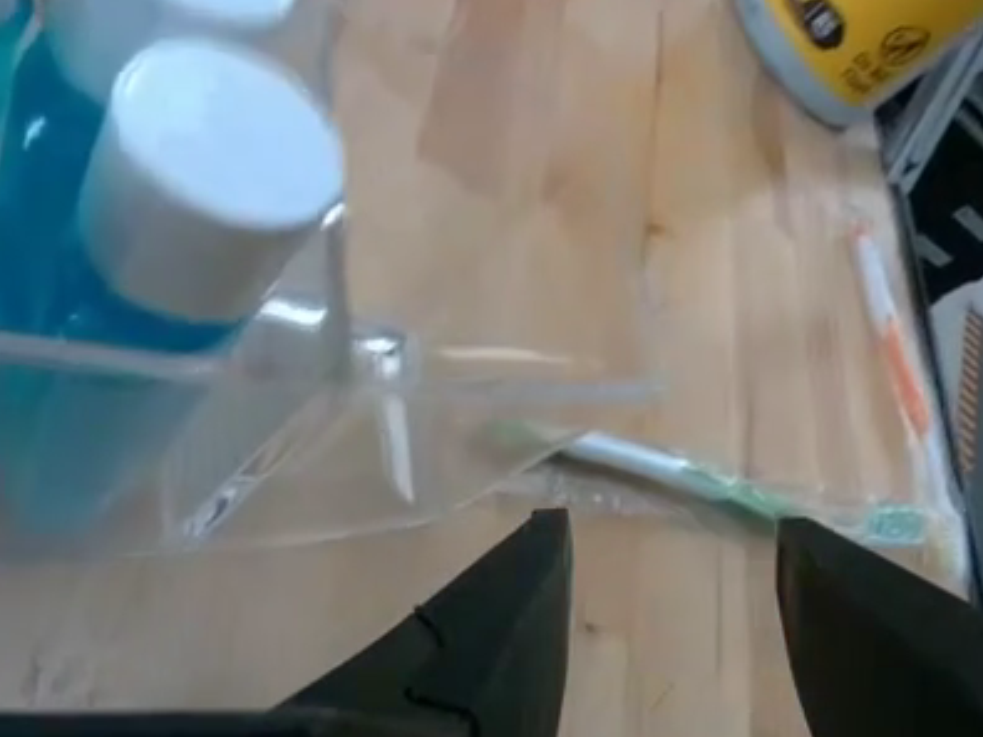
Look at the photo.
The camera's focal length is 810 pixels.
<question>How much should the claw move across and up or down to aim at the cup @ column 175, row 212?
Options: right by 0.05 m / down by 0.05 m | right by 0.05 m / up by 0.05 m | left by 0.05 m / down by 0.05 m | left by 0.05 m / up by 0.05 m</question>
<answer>left by 0.05 m / up by 0.05 m</answer>
